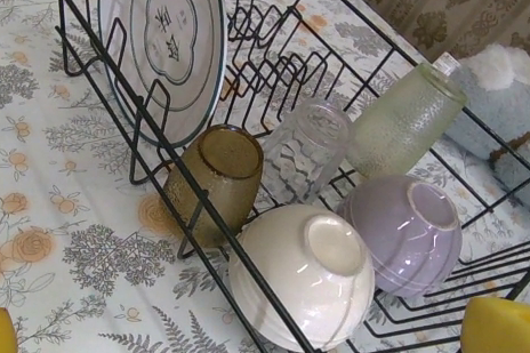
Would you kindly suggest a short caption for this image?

Dishes in a black wire rack

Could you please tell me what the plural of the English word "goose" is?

The plural of "goose" is "geese".

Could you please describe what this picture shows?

A black wire dish rack holding a plate, several cups and two upturned bowls stands on a floral-patterned cloth.

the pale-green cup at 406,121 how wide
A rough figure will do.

about 0.07 m

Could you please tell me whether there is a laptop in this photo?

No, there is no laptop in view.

